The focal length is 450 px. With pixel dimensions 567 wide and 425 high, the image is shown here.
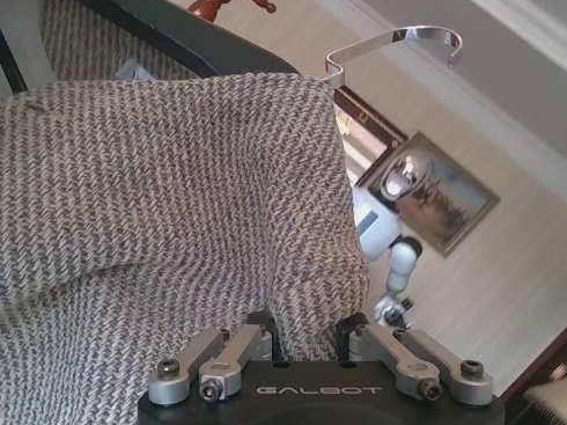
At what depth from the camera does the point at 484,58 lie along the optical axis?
3.007 m

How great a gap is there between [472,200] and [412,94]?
37.49 inches

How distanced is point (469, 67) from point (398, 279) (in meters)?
2.094

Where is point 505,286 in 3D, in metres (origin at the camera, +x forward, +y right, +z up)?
(3.352, 1.644, -0.551)

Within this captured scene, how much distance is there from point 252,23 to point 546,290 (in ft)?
10.252

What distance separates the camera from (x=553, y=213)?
3344mm

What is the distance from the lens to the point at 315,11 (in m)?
3.768

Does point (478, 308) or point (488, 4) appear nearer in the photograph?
point (488, 4)

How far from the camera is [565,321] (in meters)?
3.263

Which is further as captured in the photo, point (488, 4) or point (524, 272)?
point (524, 272)

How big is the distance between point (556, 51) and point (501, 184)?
45.67 inches

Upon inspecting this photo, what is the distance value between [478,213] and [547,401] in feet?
5.354

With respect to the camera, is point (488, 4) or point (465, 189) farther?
point (465, 189)

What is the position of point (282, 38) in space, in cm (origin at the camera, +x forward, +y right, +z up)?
(379.2, -0.5, 144.7)

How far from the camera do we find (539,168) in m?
3.385

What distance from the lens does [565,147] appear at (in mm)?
3183

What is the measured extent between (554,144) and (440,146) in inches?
30.94

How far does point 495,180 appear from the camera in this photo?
3.429m

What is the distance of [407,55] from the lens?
361.6cm

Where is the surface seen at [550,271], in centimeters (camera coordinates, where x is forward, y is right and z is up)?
(331.1, 195.7, -43.4)

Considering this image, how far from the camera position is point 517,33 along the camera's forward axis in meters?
2.541
